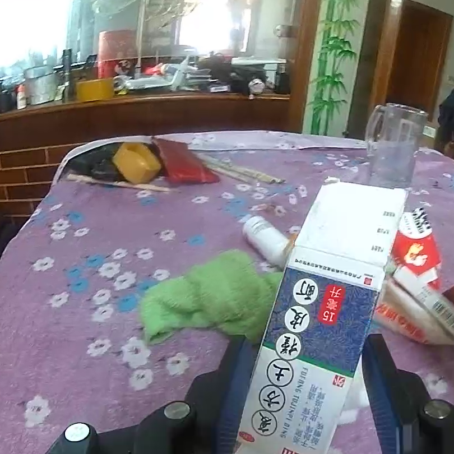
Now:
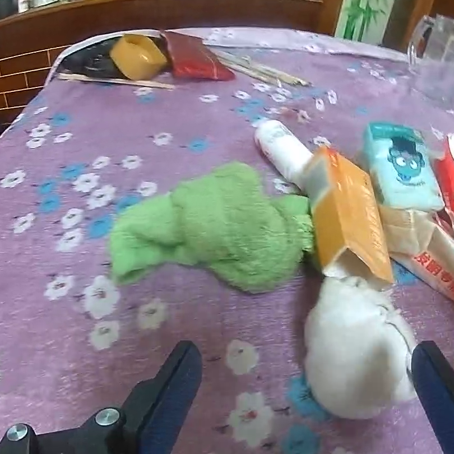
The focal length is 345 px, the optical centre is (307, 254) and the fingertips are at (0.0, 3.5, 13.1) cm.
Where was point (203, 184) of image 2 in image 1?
[209, 266]
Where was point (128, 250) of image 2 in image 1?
[157, 316]
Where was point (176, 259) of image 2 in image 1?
[193, 323]
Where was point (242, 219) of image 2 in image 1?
[242, 288]
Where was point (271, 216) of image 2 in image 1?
[261, 284]
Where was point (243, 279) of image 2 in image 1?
[245, 332]
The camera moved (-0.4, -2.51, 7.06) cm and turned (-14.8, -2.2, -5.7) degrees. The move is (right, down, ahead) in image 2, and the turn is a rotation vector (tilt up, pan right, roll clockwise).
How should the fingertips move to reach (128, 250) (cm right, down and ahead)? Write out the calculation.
Same point in image 1: (157, 316)
Lens distortion: noticeable, but triangulation still works here
With the camera's turn undone = (157, 316) rotated by (14.8, 2.2, 5.7) degrees = (173, 212)
Shift in x = 173 - 128 = 45 px
Pixels from centre = 173 - 307 = -134 px
Depth = (focal length · move right - pixels from centre · move ahead) / shift = (345 · (-0.4) - (-134) · 7.06) / 45 = (-138 - (-946.04)) / 45 = 808.04 / 45 = 18.0 cm
Right of the camera ≈ -10.3 cm
Down from the camera ≈ -0.2 cm
Offset = (right, down, depth) - fingertips = (-10.3, -0.2, 18.0) - (0.0, 3.5, 13.1) = (-10.3, -3.7, 4.9) cm
Would closing now pinch that exact spot? no
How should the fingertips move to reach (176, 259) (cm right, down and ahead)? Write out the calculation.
Same point in image 1: (193, 323)
Lens distortion: too large to triangulate
Depth ≈ 19.8 cm
Right of the camera ≈ -7.9 cm
Down from the camera ≈ 0.3 cm
Offset = (right, down, depth) - fingertips = (-7.9, 0.3, 19.8) - (0.0, 3.5, 13.1) = (-7.9, -3.2, 6.7) cm
Would closing now pinch that exact spot? no
